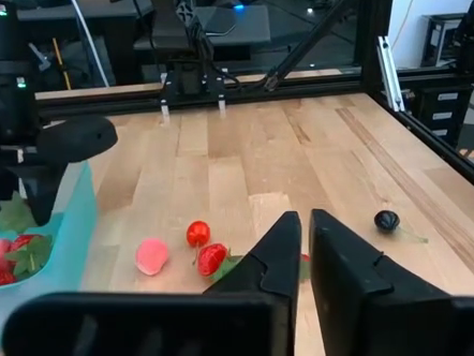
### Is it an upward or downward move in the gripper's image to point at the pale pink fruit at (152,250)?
Go down to aim at the pale pink fruit at (152,250).

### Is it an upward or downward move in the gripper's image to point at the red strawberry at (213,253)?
Go down to aim at the red strawberry at (213,253).

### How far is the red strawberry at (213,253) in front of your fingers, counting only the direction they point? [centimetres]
That'd be 16.5 centimetres.

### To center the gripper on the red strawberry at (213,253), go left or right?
The red strawberry at (213,253)? left.

